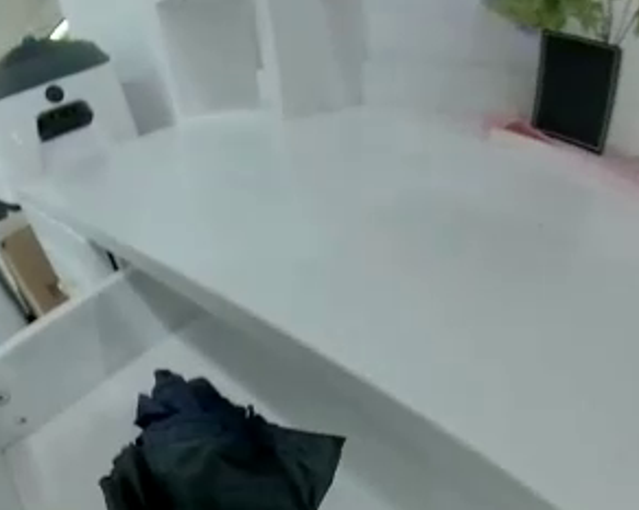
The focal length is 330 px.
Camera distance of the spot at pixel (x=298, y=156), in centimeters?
About 35.9 cm
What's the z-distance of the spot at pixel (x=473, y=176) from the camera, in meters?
About 0.304 m
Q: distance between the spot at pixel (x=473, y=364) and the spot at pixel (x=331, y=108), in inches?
About 22.1 in
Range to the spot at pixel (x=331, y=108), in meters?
About 0.606 m
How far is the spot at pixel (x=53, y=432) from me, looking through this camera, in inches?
About 7.6 in
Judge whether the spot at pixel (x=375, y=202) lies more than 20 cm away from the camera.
Yes
